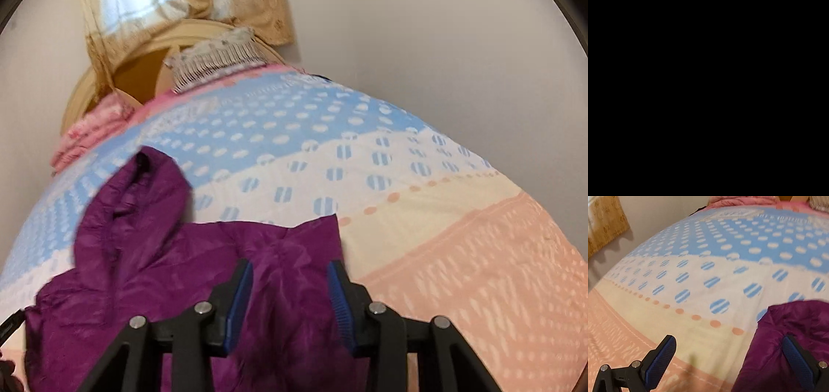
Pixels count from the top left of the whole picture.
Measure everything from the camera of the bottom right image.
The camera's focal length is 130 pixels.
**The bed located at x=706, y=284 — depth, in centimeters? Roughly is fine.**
23 cm

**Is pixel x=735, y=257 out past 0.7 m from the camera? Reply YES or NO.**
NO

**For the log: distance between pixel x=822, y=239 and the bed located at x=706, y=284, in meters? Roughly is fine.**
0.38 m

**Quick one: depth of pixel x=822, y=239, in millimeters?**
268 mm

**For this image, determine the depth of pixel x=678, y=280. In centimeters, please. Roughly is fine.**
26 cm

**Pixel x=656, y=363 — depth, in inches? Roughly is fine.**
3 in

